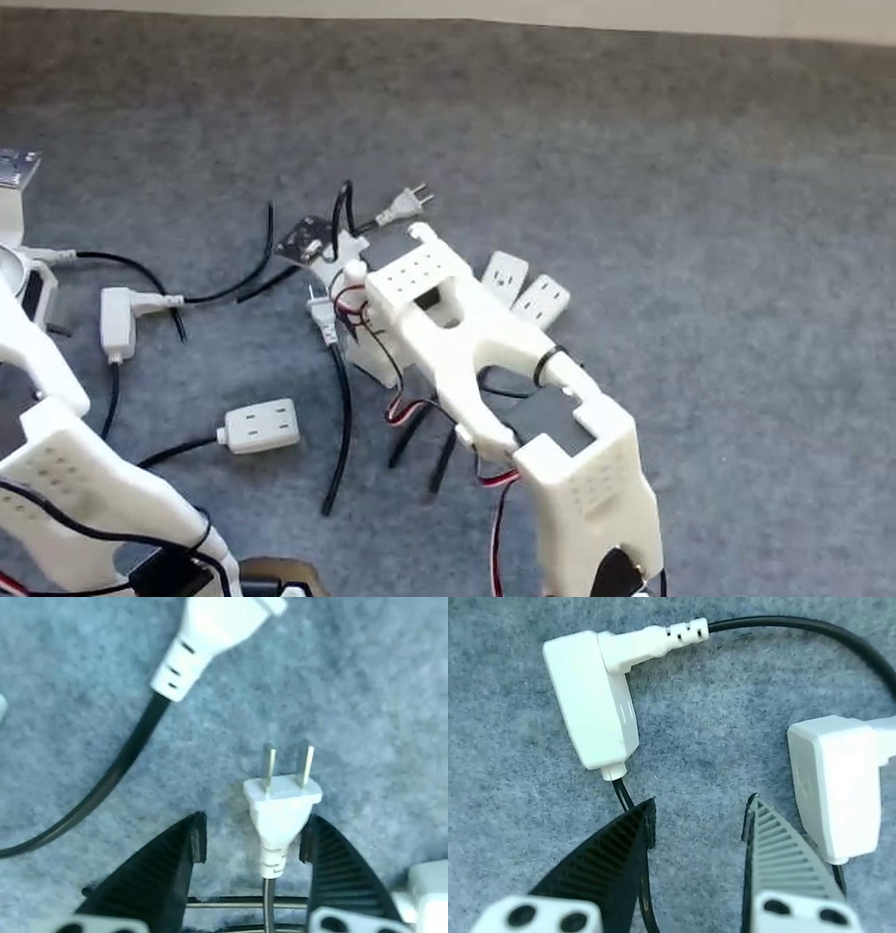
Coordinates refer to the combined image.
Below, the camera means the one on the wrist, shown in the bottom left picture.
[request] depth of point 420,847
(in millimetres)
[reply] 142 millimetres
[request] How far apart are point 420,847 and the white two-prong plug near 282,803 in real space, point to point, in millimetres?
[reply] 76 millimetres
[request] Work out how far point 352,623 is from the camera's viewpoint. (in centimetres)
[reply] 9.8 centimetres
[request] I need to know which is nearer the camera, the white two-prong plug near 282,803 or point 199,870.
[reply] the white two-prong plug near 282,803
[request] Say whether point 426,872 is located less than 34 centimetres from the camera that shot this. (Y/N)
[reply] Y
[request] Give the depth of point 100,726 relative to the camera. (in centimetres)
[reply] 11.2 centimetres
